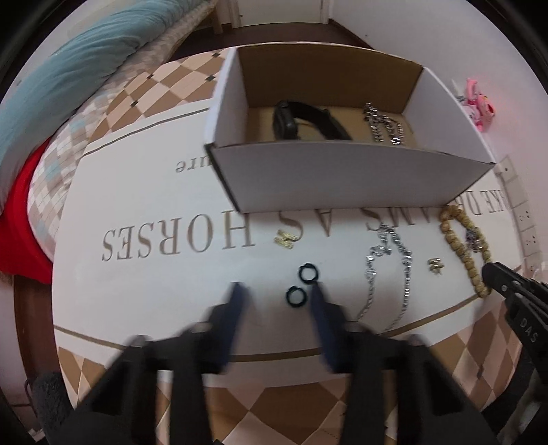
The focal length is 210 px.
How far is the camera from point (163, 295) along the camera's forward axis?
0.130m

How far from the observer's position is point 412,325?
11.6 centimetres

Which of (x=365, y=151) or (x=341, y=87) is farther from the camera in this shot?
(x=341, y=87)

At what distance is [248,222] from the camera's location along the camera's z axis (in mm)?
145

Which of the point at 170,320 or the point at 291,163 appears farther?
the point at 170,320

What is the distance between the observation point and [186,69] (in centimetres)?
22.8

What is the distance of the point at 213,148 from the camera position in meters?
0.081

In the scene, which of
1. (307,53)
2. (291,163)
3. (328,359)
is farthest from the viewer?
(307,53)

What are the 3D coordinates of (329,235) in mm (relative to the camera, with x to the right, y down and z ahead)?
(37, 2, 140)

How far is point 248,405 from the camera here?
10.5 centimetres

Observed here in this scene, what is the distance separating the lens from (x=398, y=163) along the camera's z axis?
0.298 feet

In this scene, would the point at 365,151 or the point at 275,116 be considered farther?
the point at 275,116

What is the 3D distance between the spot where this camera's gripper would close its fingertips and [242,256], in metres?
0.030

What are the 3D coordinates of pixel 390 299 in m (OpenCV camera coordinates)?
(0.079, 0.046, 0.123)

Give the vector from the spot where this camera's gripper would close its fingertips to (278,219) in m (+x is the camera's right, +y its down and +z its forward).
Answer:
(0.002, -0.043, 0.014)

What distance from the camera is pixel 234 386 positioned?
0.110 m

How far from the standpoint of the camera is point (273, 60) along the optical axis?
13.1cm

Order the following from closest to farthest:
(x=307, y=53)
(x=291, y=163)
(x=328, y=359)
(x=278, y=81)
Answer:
1. (x=328, y=359)
2. (x=291, y=163)
3. (x=307, y=53)
4. (x=278, y=81)

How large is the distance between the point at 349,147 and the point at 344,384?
0.141 meters

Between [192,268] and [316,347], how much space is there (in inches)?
3.86

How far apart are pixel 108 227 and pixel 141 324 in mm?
95

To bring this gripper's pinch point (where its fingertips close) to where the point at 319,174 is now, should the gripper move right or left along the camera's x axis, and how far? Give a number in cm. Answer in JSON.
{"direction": "right", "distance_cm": 2.2}

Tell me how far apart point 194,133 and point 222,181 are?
111 millimetres

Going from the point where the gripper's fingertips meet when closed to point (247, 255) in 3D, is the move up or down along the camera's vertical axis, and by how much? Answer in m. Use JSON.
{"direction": "up", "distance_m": 0.019}

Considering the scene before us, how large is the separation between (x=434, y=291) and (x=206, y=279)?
167mm

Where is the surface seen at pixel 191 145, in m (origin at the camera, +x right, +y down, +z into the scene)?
(-0.077, -0.081, 0.172)

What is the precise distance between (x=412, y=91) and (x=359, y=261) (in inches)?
7.24
